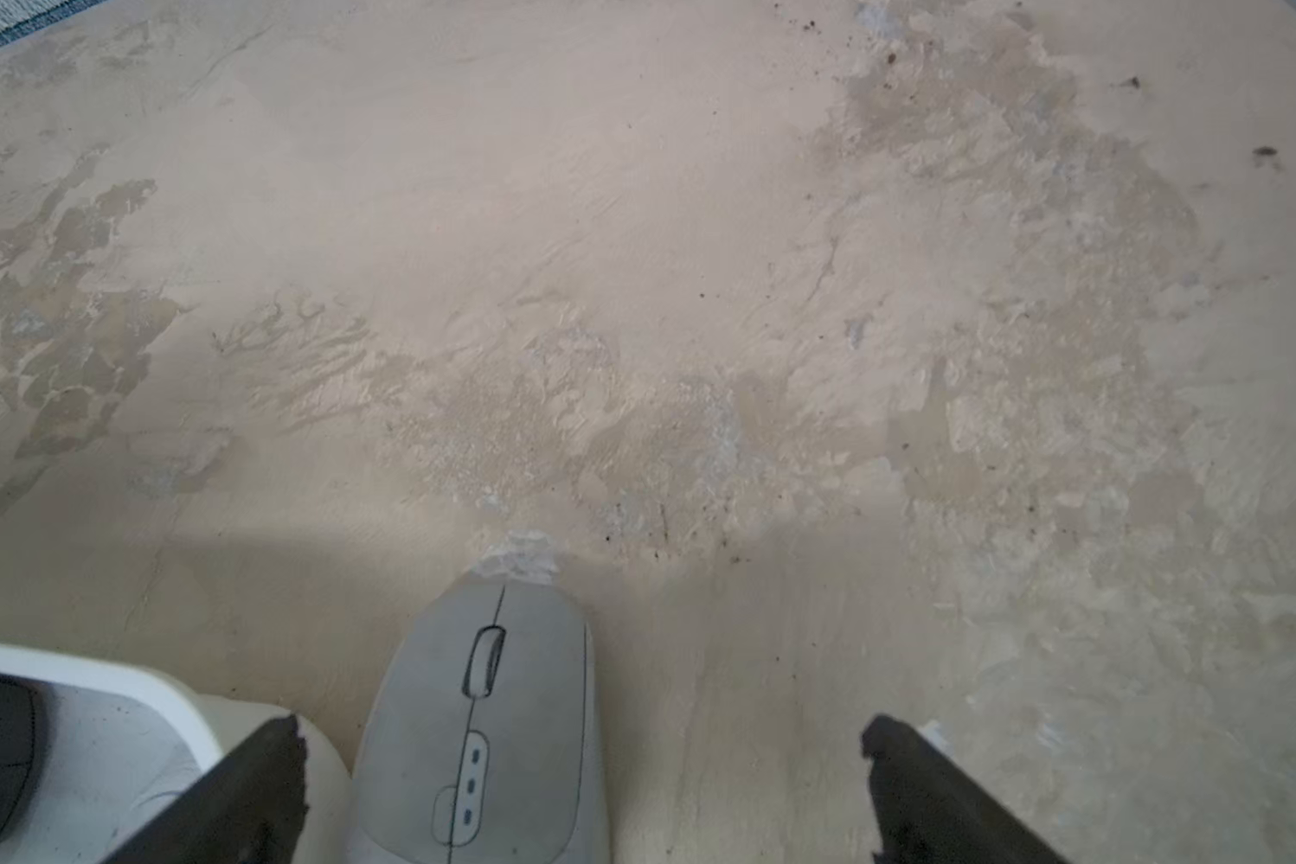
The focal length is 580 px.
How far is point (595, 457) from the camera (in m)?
0.20
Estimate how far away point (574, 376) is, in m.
0.22
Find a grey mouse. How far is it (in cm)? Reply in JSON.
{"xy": [476, 841], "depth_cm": 13.5}
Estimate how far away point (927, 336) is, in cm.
19.5
